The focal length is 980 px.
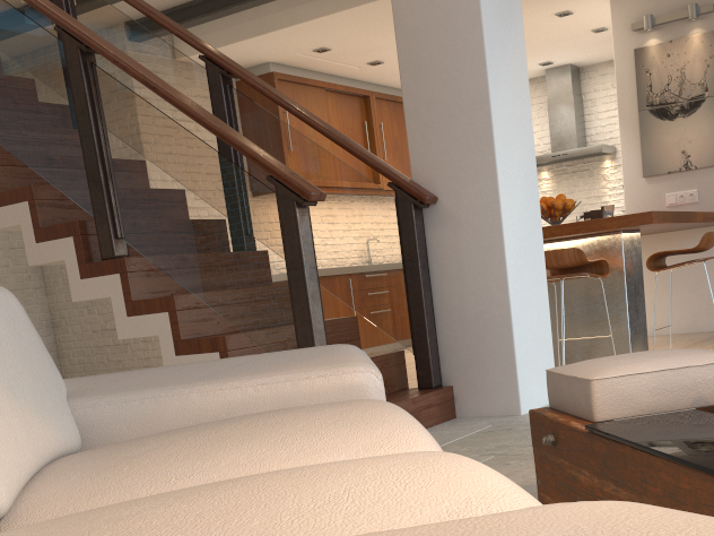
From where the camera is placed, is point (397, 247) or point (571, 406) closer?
point (571, 406)

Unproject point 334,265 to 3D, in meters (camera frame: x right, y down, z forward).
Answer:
(-0.11, -0.01, 5.03)

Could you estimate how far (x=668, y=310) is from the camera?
8328 mm

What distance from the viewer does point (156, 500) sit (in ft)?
3.94

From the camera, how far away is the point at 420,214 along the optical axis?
4.78 m

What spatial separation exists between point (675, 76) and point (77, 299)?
5.49m

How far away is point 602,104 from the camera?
37.5 ft

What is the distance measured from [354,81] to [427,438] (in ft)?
31.4

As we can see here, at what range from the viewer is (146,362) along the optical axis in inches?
356

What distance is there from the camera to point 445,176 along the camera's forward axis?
473cm

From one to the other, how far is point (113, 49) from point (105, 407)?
104 inches

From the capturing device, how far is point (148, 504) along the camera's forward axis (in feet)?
3.84

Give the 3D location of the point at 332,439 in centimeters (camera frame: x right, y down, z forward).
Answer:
(-4, 27, 158)

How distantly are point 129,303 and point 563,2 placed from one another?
221 inches

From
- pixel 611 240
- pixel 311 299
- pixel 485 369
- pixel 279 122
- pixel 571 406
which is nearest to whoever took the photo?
pixel 571 406

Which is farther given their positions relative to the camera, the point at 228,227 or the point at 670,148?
the point at 670,148

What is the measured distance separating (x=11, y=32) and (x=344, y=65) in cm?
563

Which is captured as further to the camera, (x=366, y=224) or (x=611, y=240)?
(x=611, y=240)

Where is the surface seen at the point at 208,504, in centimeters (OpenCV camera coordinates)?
(-17, 26, 108)

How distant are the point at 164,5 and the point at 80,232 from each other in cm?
434

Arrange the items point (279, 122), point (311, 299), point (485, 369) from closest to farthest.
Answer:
point (311, 299)
point (485, 369)
point (279, 122)

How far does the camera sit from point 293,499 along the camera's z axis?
1028mm

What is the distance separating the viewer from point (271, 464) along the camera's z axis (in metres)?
1.50
